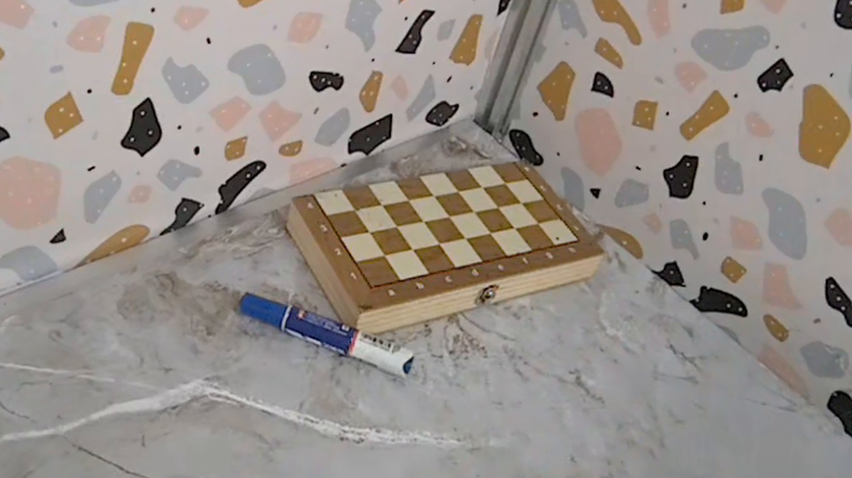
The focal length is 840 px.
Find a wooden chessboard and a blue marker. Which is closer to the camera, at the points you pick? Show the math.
Wooden chessboard: pixel (432, 245), depth ≈ 66.4 cm
Blue marker: pixel (290, 318), depth ≈ 59.8 cm
Comparison: 59.8 < 66.4
Closer: blue marker
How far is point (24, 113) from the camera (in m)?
0.524
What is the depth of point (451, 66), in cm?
81.4
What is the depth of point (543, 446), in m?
0.594
